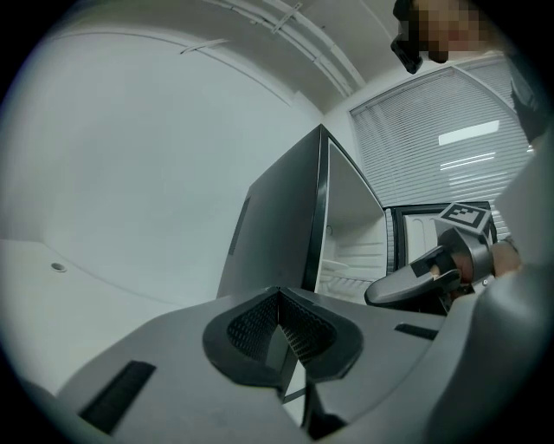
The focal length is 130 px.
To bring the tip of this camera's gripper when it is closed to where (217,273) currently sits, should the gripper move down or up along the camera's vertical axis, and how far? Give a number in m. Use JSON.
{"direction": "down", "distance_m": 0.125}

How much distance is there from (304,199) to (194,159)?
47.8 centimetres

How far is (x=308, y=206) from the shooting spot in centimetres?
16.4

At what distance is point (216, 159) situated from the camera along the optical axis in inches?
18.77

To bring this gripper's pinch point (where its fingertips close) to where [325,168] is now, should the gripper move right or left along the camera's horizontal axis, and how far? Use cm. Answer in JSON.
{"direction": "right", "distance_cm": 6.5}

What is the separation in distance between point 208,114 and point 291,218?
682 millimetres

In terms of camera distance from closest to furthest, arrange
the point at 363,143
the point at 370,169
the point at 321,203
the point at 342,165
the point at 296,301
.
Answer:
1. the point at 296,301
2. the point at 321,203
3. the point at 342,165
4. the point at 370,169
5. the point at 363,143

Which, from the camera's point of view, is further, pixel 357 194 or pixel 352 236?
pixel 352 236

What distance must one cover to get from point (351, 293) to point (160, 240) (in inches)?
26.05

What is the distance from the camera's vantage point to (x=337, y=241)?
0.522 metres

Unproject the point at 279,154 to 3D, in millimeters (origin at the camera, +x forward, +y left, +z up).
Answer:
(680, -12, 371)

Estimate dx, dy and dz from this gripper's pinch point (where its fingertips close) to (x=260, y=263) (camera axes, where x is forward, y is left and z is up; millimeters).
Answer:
(105, 36, -17)

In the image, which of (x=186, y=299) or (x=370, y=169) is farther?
(x=370, y=169)

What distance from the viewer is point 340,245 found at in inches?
19.86

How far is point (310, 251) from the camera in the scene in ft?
0.457

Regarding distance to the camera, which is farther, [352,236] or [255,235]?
[352,236]

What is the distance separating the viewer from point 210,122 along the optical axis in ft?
1.576

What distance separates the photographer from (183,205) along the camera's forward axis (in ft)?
1.260

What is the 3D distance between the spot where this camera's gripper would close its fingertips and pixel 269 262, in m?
0.084

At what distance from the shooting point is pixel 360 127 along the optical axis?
2.663 ft

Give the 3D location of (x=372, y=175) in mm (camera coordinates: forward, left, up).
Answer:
(631, -550, 264)

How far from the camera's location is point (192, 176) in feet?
1.360

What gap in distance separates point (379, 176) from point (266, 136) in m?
0.670

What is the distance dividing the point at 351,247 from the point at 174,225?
0.636m

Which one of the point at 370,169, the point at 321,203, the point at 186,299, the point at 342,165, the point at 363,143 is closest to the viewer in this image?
the point at 321,203

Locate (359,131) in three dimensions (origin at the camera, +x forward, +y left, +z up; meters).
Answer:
(0.804, -0.648, 0.706)

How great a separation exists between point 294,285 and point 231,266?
253mm
